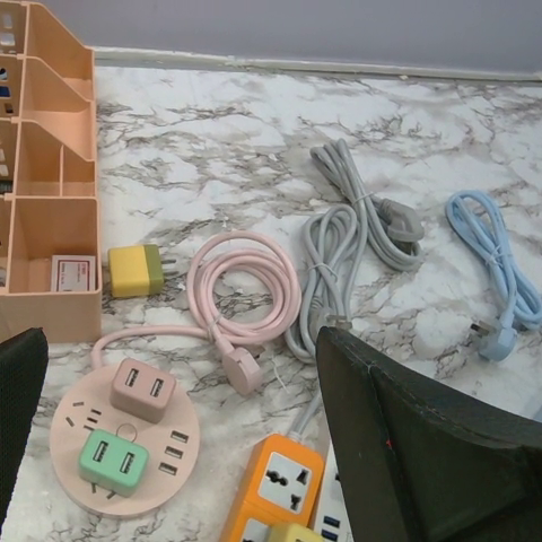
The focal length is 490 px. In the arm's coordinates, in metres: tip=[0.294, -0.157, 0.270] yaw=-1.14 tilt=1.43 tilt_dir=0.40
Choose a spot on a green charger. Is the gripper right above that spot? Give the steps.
Green charger: at (112, 460)
Going straight down, the gripper lands at: (134, 458)
Error right in the image: about -0.013 m
Error up in the image: about -0.002 m
Image right, in the arm's axes = (cos(yaw), sin(yaw)) = (cos(-1.14), sin(-1.14)) = (0.418, -0.909)
Image up, in the arm's axes = (-sin(yaw), cos(yaw)) = (0.909, 0.418)
Move = error right * image right + error up * image up = -0.013 * (0.418, -0.909) + (-0.002) * (0.909, 0.418) = (-0.007, 0.011) m
New position = tip + move = (0.294, -0.157) + (-0.007, 0.011) = (0.287, -0.146) m
Length of the move = sqrt((-0.007)^2 + 0.011^2) = 0.013 m
Lined up (within 0.02 m)? 0.013 < 0.02, so yes
